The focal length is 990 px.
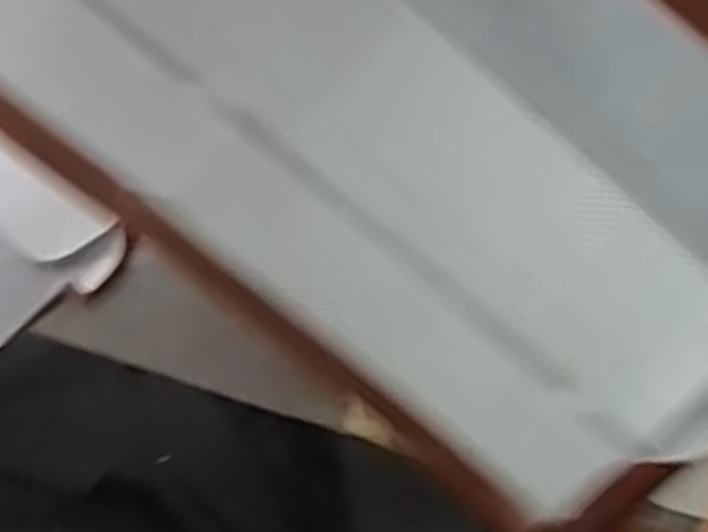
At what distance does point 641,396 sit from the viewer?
7.80 inches

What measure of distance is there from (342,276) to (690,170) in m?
0.069

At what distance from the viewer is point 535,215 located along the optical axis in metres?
0.191

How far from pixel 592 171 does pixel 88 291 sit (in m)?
0.215

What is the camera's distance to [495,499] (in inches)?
8.33

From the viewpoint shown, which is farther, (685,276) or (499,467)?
(499,467)

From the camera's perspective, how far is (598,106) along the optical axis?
0.592ft

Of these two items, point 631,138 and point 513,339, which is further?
point 513,339

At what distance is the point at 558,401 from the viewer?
0.204 metres

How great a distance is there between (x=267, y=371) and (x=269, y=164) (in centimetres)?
15.4

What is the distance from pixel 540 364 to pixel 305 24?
0.082m

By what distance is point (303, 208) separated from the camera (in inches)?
7.68

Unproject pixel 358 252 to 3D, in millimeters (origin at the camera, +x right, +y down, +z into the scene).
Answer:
(1, -3, 199)

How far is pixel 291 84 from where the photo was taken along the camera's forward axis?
0.603 ft

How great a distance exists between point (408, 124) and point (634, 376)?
66mm

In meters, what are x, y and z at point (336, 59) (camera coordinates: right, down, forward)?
(-0.003, -0.038, 0.182)

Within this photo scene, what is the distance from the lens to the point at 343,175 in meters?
0.192

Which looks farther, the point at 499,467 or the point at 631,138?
the point at 499,467

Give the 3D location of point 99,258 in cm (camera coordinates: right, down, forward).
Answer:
(-9.0, -0.3, 34.9)

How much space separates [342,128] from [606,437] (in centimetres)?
8.0

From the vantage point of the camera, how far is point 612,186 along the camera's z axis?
0.611ft
